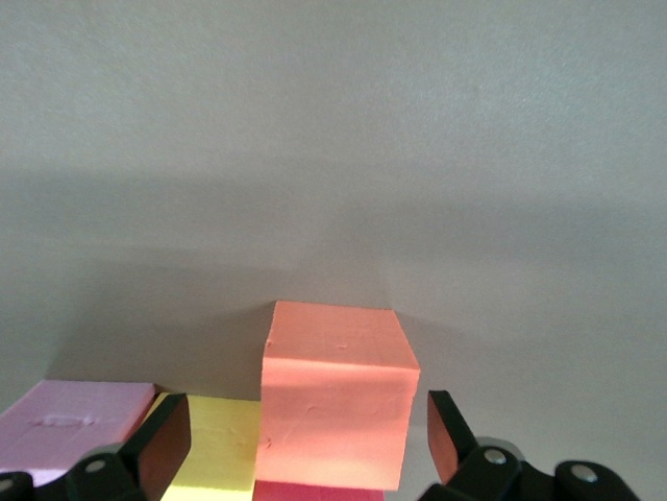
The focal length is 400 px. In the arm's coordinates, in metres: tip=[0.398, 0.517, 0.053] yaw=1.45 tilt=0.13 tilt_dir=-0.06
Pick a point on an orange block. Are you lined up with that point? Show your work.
Orange block: at (337, 392)
Where the gripper would land: (309, 399)
Offset right in the picture ≈ 0.011 m
Offset up in the picture ≈ 0.009 m
Picture right, in the arm's axes = (cos(yaw), sin(yaw)) = (cos(1.45), sin(1.45)) = (0.121, 0.993)
Picture up, in the arm's axes = (-sin(yaw), cos(yaw)) = (-0.993, 0.121)
Move = offset right × picture right + offset up × picture up = 0.011 × (0.121, 0.993) + 0.009 × (-0.993, 0.121) = (-0.008, 0.012) m
Target = tip + move = (0.398, 0.517) + (-0.008, 0.012) = (0.390, 0.529) m
Length of the move = √((-0.008)² + 0.012²) = 0.014 m
Lined up (within 0.02 m)? 0.014 < 0.02, so yes
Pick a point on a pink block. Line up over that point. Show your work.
Pink block: at (78, 419)
Where the gripper would land: (309, 399)
Offset right in the picture ≈ -0.112 m
Offset up in the picture ≈ -0.025 m
Picture right, in the arm's axes = (cos(yaw), sin(yaw)) = (cos(1.45), sin(1.45)) = (0.121, 0.993)
Picture up, in the arm's axes = (-sin(yaw), cos(yaw)) = (-0.993, 0.121)
Move = offset right × picture right + offset up × picture up = -0.112 × (0.121, 0.993) + (-0.025) × (-0.993, 0.121) = (0.011, -0.114) m
Target = tip + move = (0.398, 0.517) + (0.011, -0.114) = (0.409, 0.403) m
Length of the move = √(0.011² + (-0.114)²) = 0.115 m
Lined up to begin with (within 0.02 m)? 0.115 ≥ 0.02, so no
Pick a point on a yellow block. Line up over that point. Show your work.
Yellow block: at (214, 443)
Where the gripper would land: (309, 399)
Offset right in the picture ≈ -0.046 m
Offset up in the picture ≈ -0.034 m
Picture right, in the arm's axes = (cos(yaw), sin(yaw)) = (cos(1.45), sin(1.45)) = (0.121, 0.993)
Picture up, in the arm's axes = (-sin(yaw), cos(yaw)) = (-0.993, 0.121)
Move = offset right × picture right + offset up × picture up = -0.046 × (0.121, 0.993) + (-0.034) × (-0.993, 0.121) = (0.028, -0.050) m
Target = tip + move = (0.398, 0.517) + (0.028, -0.050) = (0.426, 0.467) m
Length of the move = √(0.028² + (-0.050)²) = 0.057 m
Lined up to begin with (within 0.02 m)? 0.057 ≥ 0.02, so no
